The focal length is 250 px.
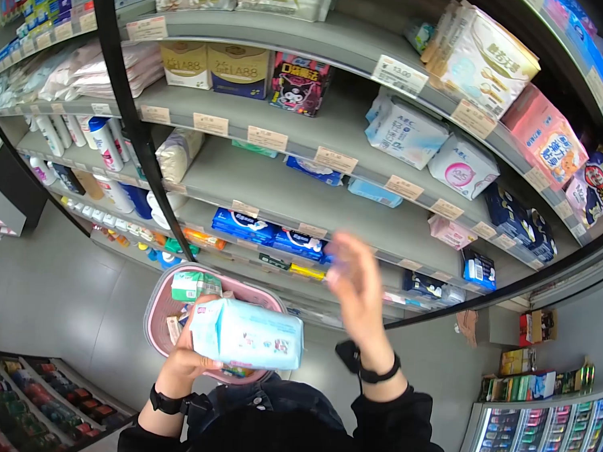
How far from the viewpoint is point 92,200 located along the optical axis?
2.247ft

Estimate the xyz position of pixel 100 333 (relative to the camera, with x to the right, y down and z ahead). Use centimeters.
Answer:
(-122.2, 64.0, 102.1)

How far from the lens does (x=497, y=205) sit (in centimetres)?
34.5

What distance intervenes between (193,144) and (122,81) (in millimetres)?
242

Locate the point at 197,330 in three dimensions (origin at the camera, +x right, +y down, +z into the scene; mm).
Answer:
(-128, 128, 266)

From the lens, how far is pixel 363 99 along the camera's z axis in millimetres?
426

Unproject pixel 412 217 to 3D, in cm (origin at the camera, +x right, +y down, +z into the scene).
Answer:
(27.9, -2.5, 57.9)

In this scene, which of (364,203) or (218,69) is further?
(364,203)

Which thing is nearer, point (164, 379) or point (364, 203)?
point (164, 379)

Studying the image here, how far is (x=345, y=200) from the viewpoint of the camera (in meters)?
0.56

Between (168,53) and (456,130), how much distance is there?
0.47 metres

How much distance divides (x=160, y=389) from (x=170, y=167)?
0.40 m

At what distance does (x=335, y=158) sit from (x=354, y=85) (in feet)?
0.73

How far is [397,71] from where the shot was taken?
196 mm

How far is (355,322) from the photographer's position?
268 millimetres

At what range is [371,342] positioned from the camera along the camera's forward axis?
0.924ft

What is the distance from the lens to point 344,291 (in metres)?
0.27

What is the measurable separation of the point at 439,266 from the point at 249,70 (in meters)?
0.57

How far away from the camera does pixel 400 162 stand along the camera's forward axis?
35.4cm

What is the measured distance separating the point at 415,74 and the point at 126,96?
372 millimetres
